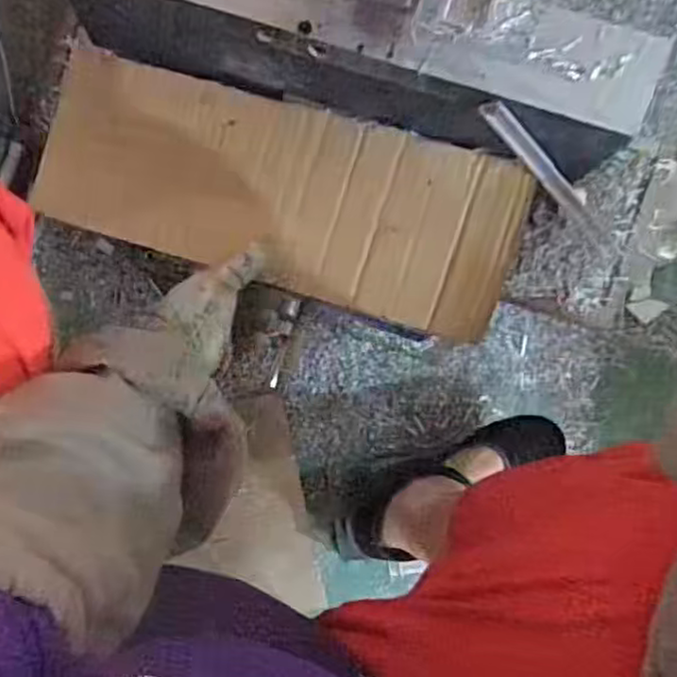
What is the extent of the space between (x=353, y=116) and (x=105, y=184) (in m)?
0.202

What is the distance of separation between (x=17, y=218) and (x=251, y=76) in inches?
9.16

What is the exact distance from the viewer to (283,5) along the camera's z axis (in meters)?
0.489

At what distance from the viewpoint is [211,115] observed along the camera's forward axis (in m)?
0.561

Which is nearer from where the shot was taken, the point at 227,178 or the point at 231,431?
the point at 231,431

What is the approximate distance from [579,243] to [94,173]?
0.410m

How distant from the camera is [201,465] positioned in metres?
0.415

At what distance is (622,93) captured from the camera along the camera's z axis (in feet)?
1.643

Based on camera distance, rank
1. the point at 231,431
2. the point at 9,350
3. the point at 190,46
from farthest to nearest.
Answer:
the point at 190,46
the point at 231,431
the point at 9,350

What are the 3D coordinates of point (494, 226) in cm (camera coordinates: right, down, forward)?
(11.1, -8.3, 57.0)

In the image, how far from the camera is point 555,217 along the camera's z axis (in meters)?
0.640

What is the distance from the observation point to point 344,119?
571 millimetres

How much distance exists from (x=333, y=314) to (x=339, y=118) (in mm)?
240

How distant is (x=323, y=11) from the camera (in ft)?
1.613

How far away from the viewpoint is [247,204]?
56.1 cm

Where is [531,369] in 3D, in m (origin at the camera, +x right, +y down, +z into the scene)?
(0.203, 0.038, 0.819)

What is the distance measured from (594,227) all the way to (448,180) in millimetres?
153

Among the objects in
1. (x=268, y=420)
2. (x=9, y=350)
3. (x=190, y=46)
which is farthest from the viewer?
(x=268, y=420)

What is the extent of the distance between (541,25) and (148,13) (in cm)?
26.3

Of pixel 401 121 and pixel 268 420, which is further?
pixel 268 420

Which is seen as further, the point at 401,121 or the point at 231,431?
the point at 401,121

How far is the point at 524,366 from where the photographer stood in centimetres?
81.9

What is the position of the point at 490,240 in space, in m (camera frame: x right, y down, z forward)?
(0.109, -0.072, 0.569)
